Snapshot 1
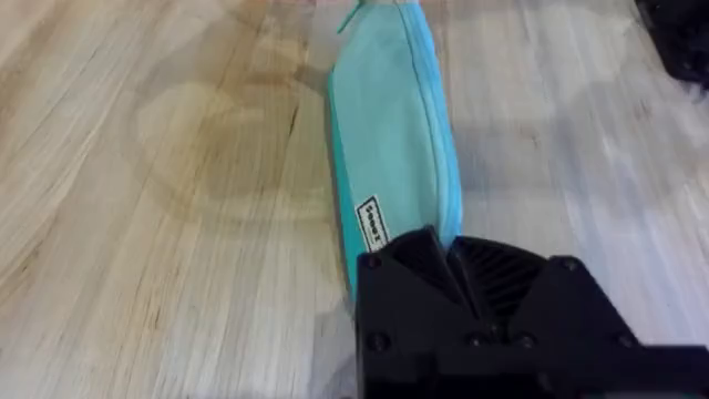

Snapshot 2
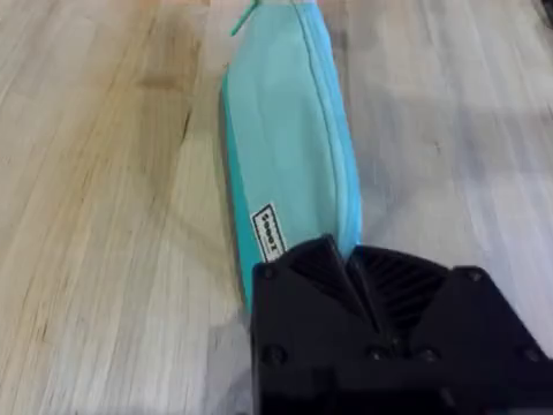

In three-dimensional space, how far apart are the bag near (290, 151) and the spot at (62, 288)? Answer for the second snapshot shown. approximately 160 millimeters
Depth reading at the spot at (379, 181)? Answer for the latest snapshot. approximately 333 millimeters
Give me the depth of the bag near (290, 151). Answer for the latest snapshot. approximately 214 millimeters
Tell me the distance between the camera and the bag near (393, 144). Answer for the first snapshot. approximately 217 millimeters
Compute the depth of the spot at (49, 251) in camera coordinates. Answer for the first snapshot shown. approximately 252 millimeters
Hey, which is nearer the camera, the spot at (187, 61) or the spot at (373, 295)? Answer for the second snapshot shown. the spot at (373, 295)
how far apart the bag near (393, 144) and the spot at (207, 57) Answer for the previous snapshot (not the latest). approximately 219 millimeters
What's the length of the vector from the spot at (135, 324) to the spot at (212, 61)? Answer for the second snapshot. approximately 232 millimeters
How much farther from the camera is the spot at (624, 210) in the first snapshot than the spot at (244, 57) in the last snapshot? 74 millimeters
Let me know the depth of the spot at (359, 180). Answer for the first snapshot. approximately 234 millimeters
